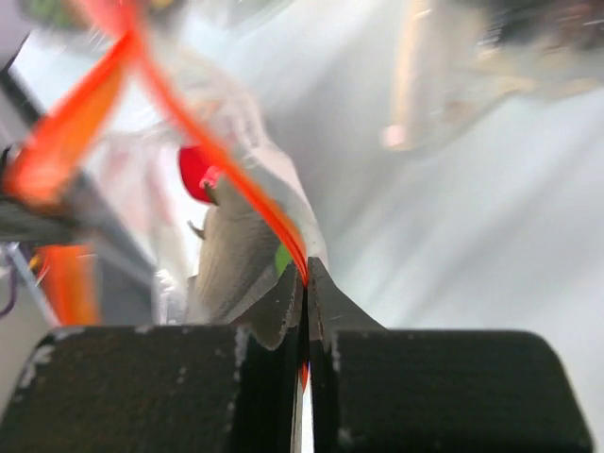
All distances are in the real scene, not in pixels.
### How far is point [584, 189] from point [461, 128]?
I'd say 9.4 centimetres.

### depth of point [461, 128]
Roughly 28.3 centimetres from the viewpoint.

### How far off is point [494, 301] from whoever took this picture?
It's roughly 26.8 centimetres from the lens.

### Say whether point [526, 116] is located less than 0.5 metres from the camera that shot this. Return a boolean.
true

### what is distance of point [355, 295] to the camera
30.8 centimetres or so.

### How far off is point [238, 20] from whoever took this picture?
Approximately 37.4 centimetres.

